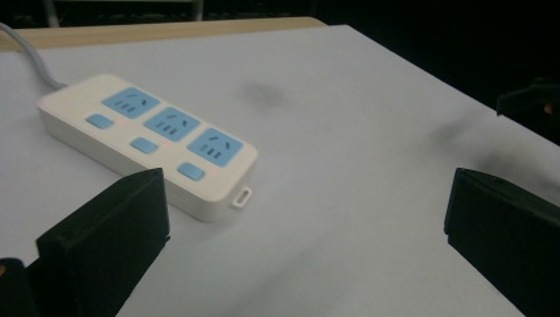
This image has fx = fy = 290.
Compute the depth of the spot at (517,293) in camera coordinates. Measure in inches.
about 2.6 inches
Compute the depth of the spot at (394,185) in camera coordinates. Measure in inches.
about 11.8 inches
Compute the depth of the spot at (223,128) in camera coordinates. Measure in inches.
about 11.5 inches
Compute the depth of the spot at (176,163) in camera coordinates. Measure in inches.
about 8.2 inches
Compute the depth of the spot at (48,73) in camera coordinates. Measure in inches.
about 11.2 inches
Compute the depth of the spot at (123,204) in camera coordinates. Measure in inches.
about 2.6 inches
